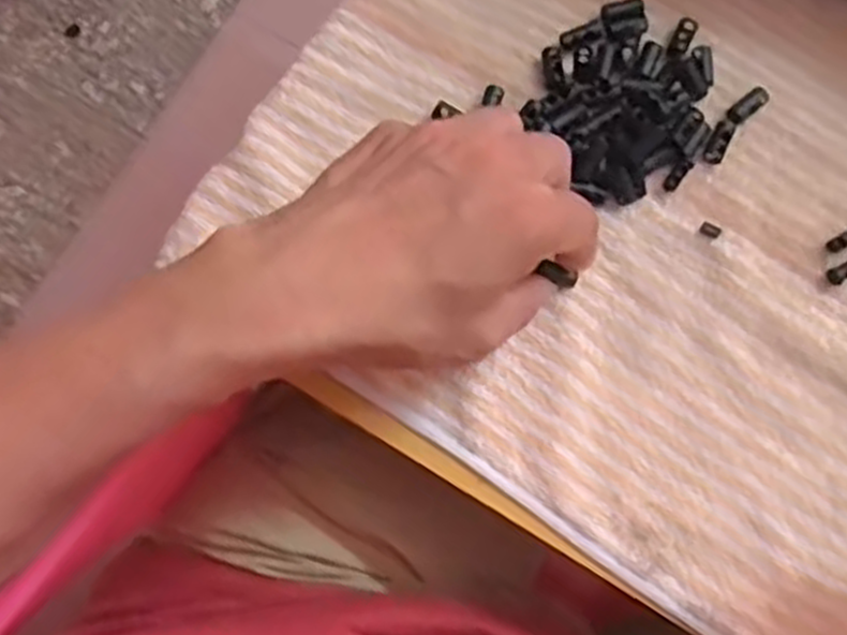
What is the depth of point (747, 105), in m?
0.379
